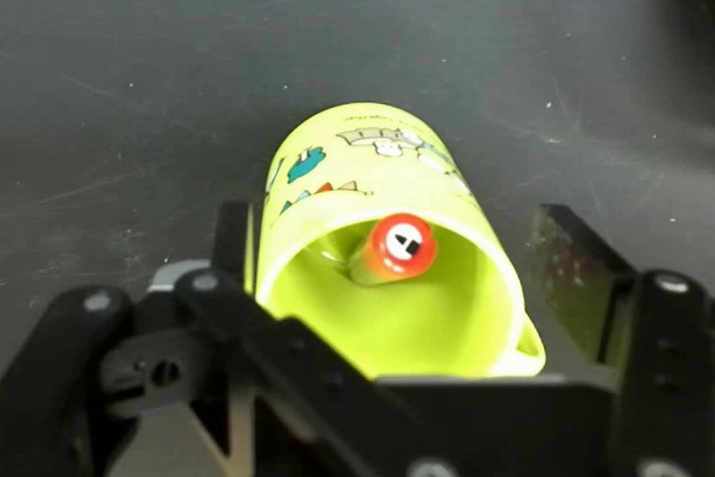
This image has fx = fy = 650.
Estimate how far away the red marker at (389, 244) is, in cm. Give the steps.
Physical span ≈ 1.7 cm
Edges: (385, 218), (396, 280)
Apparent span = √((396 - 385)² + (280 - 218)²) = 63 px
Distance from the camera = focal length · physical span / apparent span = 650 · 1.7 / 63 = 17.5 cm
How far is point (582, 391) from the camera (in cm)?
9.5
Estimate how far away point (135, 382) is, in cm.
11.3
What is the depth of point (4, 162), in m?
0.294
